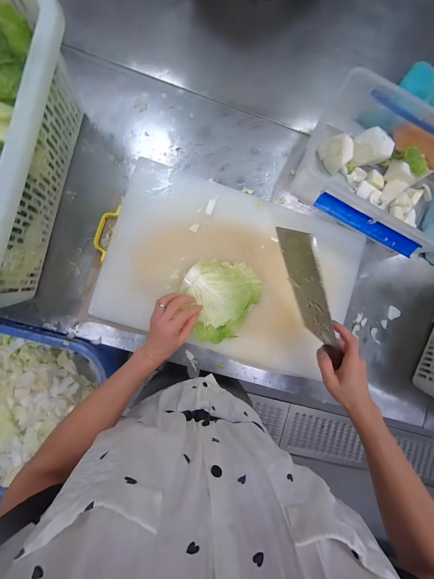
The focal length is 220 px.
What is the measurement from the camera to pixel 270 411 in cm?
135.9

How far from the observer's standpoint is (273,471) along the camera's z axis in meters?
0.224

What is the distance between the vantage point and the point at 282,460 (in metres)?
0.246

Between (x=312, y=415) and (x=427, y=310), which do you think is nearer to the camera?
(x=427, y=310)

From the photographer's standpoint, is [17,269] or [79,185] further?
[79,185]

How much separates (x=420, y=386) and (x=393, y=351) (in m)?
0.089

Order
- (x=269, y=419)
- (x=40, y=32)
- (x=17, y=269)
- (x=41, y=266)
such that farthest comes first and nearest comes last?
(x=269, y=419)
(x=41, y=266)
(x=17, y=269)
(x=40, y=32)

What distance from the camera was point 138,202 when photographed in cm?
46.6

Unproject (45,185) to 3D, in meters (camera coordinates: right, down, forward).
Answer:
(-0.308, -0.186, 0.388)

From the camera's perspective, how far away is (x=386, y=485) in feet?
0.995

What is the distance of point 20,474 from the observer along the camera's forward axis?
25.7 centimetres

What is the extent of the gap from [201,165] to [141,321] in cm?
37.5

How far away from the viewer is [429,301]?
55.0 centimetres

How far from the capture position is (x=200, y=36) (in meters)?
0.552

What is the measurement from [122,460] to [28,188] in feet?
1.346

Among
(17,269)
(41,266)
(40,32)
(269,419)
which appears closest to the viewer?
(40,32)

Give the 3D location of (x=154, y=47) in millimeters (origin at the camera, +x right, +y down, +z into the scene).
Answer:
(-156, -606, 544)

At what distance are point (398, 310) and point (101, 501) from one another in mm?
658

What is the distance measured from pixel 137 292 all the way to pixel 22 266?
20.1cm

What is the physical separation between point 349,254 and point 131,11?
761mm

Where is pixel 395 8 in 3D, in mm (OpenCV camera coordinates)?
(475, -744, 575)

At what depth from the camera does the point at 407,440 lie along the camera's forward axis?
1.547m

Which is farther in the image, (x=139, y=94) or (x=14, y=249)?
(x=139, y=94)
